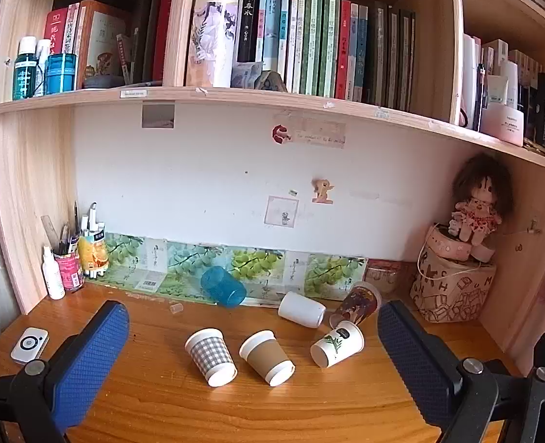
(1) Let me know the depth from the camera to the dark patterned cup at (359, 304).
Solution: 650 mm
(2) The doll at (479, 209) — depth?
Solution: 640 mm
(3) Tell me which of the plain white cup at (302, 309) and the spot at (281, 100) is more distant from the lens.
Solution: The plain white cup at (302, 309)
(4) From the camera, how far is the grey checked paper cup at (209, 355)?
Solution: 479 mm
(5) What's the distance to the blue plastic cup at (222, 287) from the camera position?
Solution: 705 mm
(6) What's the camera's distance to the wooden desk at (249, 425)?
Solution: 412 mm
